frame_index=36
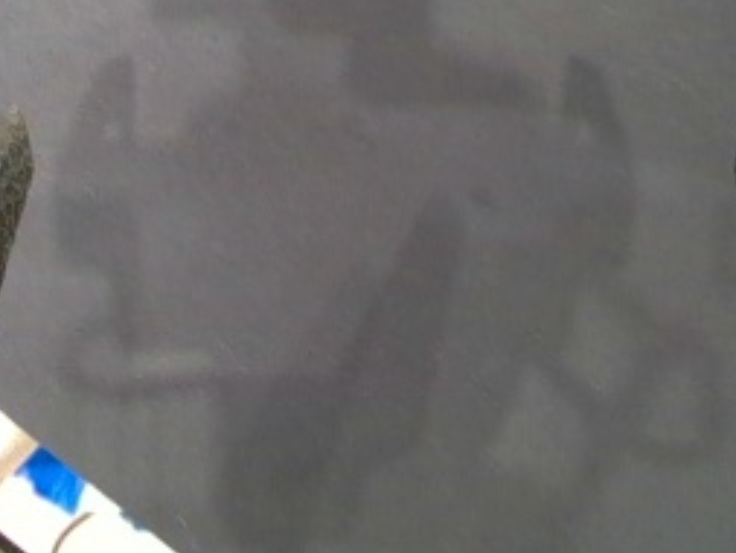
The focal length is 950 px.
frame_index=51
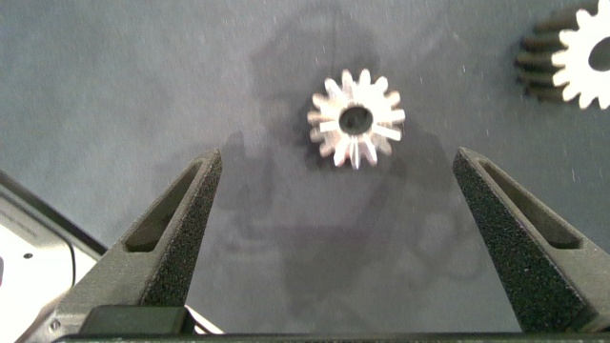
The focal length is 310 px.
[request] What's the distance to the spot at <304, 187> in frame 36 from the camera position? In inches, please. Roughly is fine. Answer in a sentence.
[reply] Looking through the camera, the spot at <304, 187> in frame 36 is about 8 inches away.
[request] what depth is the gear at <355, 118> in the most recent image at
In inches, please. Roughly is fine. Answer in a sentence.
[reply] The gear at <355, 118> in the most recent image sits 5 inches from the camera.
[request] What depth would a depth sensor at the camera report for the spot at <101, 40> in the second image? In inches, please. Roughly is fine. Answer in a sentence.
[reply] The estimated depth of the spot at <101, 40> in the second image from the camera is 6 inches.
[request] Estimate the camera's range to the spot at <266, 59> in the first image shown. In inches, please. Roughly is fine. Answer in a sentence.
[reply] The z-distance from the camera to the spot at <266, 59> in the first image shown is 8 inches.
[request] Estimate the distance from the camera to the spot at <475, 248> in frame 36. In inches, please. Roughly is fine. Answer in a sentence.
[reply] The spot at <475, 248> in frame 36 lies at roughly 9 inches from the camera.
